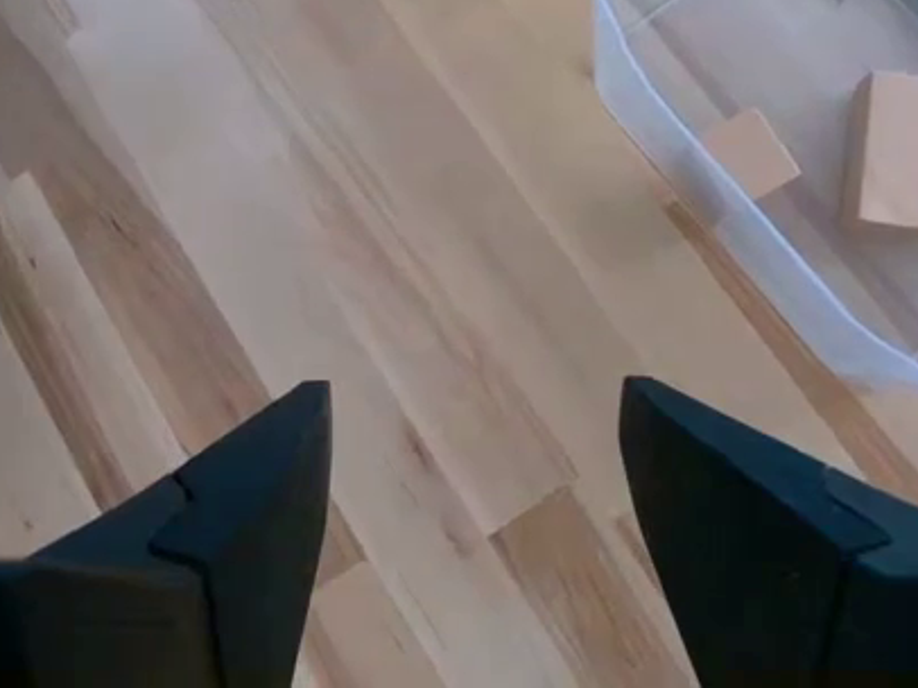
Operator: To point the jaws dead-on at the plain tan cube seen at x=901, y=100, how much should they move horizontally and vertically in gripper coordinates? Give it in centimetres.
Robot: 17.8 cm to the right; 2.2 cm up
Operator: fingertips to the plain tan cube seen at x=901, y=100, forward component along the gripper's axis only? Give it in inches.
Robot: 7.6 in
